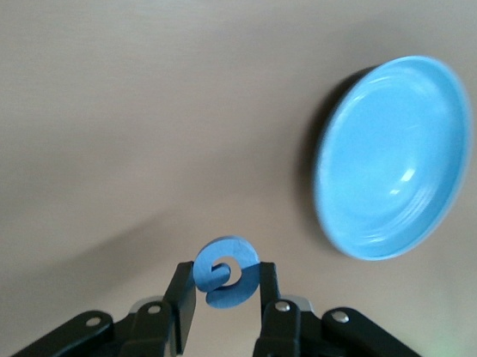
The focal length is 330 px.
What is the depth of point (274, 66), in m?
0.262
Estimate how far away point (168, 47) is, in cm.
22.4
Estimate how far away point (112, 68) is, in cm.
21.2
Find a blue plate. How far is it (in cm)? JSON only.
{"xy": [394, 153], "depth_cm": 33.8}
